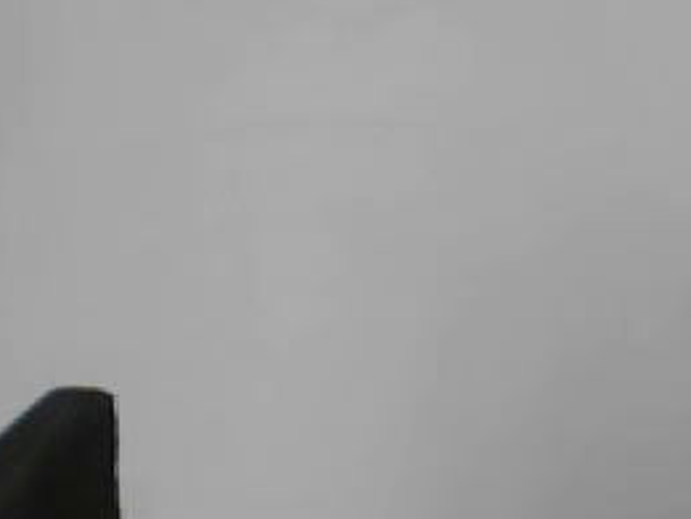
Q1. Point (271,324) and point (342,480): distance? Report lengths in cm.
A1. Around 5.6 cm.

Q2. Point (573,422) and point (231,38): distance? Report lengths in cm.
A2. Around 18.8 cm.

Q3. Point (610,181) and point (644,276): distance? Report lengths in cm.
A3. Around 3.7 cm.

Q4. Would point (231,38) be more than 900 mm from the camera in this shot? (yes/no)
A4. No.

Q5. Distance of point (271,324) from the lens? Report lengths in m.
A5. Around 0.393 m.

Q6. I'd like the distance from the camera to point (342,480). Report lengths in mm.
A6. Around 363 mm.

